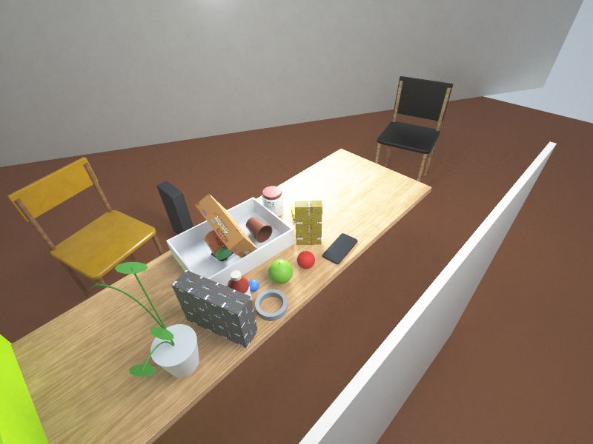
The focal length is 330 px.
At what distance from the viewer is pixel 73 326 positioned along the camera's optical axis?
1.021m

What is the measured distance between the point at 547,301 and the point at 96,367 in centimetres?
242.7

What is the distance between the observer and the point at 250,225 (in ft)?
4.117

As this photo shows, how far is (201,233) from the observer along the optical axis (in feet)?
4.177

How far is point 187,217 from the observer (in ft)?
7.895

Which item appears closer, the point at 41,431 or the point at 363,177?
the point at 41,431

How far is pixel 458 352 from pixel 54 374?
1.855 metres

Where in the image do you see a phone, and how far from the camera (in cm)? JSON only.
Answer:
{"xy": [339, 249], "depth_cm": 122.4}

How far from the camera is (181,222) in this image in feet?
7.827

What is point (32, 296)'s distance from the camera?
2211 mm

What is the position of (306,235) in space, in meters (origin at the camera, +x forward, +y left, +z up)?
(1.223, -0.037, -0.051)

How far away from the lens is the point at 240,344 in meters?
0.954

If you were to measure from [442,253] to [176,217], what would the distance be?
1.943m

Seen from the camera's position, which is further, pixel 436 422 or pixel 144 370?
pixel 436 422

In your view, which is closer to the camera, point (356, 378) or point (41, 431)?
point (356, 378)

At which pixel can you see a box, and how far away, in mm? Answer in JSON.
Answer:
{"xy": [308, 222], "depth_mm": 1178}

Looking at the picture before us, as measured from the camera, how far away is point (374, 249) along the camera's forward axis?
8.036ft

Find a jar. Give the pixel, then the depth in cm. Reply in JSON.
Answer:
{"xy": [216, 246], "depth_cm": 115.4}

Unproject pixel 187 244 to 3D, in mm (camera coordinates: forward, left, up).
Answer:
(1255, 413, -86)

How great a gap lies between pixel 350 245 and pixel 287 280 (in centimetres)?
29.5
